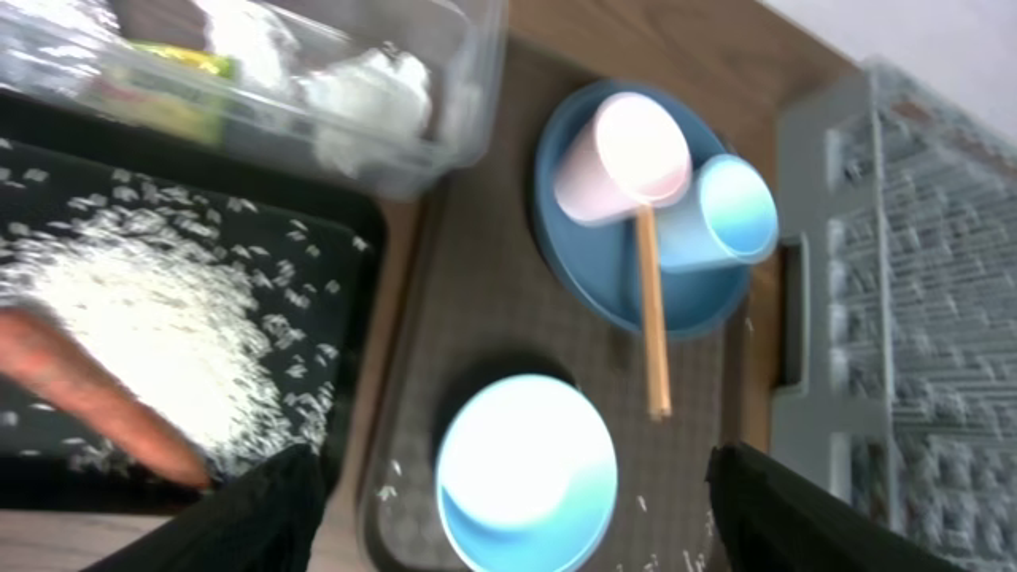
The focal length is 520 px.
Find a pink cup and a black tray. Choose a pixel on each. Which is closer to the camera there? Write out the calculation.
Pink cup: pixel (626, 166), depth ≈ 35.0 cm
Black tray: pixel (83, 145), depth ≈ 28.6 cm
Compare the depths: 28.6 < 35.0
Closer to the camera: black tray
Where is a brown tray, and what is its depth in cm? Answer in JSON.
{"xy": [496, 323], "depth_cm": 37.3}
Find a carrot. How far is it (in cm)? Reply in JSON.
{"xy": [48, 364], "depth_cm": 24.6}
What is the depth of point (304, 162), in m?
0.308
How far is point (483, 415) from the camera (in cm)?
33.4
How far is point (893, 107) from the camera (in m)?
0.512
